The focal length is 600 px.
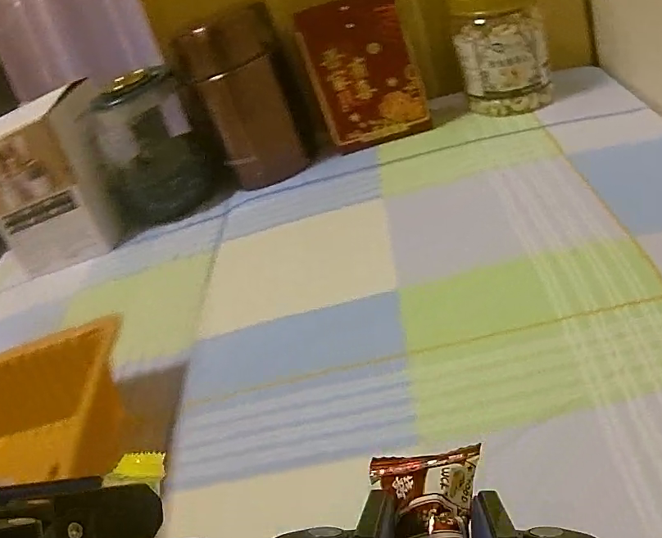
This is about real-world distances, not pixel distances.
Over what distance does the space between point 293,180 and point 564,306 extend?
36.9 centimetres

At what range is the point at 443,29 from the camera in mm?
679

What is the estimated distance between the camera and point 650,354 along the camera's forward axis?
0.32 m

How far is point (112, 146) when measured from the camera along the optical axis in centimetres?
64.7

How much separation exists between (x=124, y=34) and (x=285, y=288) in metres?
1.29

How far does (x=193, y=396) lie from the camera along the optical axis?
42.9 centimetres

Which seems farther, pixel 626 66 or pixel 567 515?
pixel 626 66

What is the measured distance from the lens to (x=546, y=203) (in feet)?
1.56

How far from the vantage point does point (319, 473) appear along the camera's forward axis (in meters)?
0.33

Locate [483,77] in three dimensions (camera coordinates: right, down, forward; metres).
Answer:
(0.155, -0.208, 0.617)

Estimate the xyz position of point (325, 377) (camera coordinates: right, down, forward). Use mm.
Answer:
(-4, 70, 396)

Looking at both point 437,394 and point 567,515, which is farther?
point 437,394

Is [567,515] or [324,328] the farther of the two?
[324,328]

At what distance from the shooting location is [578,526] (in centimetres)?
25.0

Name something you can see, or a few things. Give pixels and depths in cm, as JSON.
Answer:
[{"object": "dark red-brown candy wrapper", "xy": [424, 516], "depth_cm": 13.3}]

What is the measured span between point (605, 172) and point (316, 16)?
1.040 ft

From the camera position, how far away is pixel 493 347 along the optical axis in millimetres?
365

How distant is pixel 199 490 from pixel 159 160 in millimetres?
409
